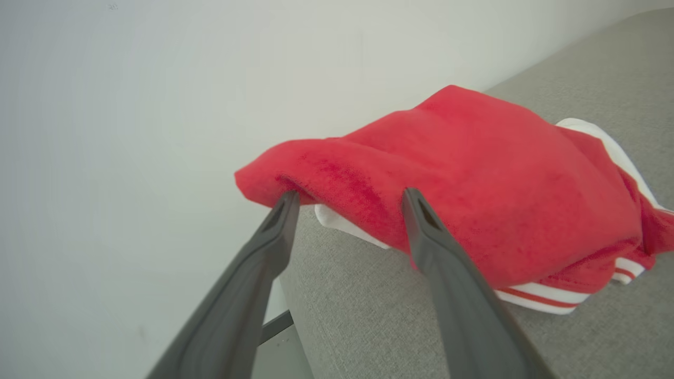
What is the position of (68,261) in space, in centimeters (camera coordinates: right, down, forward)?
(-35.7, 10.0, 33.0)

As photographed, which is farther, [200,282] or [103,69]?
[200,282]

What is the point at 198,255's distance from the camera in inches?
16.28

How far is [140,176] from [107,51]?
141 mm

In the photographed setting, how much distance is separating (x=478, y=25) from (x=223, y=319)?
51.5 cm

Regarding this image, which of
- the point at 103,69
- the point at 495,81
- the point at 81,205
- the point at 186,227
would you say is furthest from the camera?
the point at 495,81

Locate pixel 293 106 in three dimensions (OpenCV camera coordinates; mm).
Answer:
(-57, -108, 351)

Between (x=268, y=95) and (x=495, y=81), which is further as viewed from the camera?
(x=495, y=81)

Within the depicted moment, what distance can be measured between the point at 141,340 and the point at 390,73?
2.056ft

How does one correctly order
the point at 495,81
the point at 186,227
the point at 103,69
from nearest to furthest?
the point at 103,69 → the point at 186,227 → the point at 495,81

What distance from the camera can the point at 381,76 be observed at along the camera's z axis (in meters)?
0.383

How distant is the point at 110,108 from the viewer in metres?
0.268

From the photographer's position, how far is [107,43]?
24.0 centimetres

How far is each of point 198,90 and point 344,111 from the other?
0.193 metres

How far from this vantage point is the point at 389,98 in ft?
1.338

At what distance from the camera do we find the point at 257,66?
1.009 ft

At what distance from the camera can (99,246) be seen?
33.8 cm

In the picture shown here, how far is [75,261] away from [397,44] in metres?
0.534

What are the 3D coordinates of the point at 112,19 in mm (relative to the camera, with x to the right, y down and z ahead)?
(-209, -157, 233)

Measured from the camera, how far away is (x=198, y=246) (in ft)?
1.328

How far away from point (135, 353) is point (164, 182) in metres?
0.377

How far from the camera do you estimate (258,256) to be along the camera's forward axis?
0.251 feet

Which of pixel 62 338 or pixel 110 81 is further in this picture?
pixel 62 338
